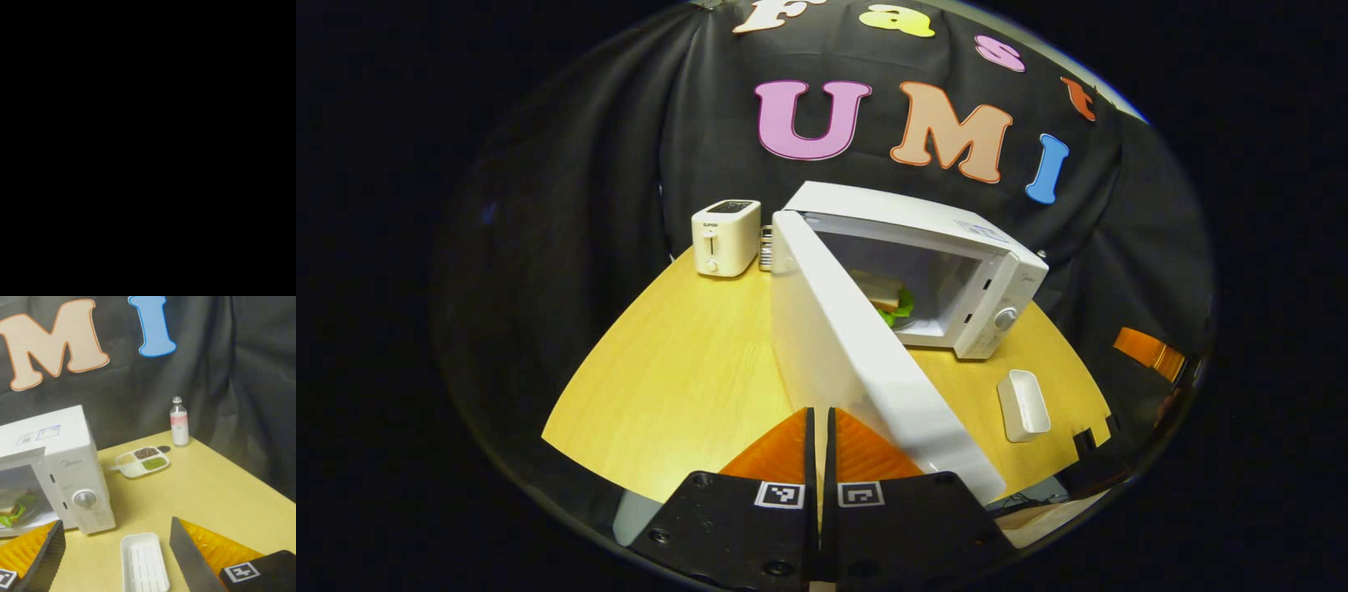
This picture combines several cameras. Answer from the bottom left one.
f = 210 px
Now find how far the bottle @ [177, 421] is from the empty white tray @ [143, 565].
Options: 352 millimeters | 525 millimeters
525 millimeters
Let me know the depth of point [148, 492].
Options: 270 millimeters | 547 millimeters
547 millimeters
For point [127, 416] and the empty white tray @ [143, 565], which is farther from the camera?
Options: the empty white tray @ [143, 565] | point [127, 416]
point [127, 416]
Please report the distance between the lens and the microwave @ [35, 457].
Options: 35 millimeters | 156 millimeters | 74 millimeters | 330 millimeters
330 millimeters
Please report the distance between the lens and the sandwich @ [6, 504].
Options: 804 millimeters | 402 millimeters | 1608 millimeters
402 millimeters
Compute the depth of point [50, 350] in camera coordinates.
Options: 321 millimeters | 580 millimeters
580 millimeters
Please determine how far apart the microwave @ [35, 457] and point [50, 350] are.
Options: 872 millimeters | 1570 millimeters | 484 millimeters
484 millimeters
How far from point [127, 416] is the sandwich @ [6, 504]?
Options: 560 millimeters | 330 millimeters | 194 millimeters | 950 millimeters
560 millimeters
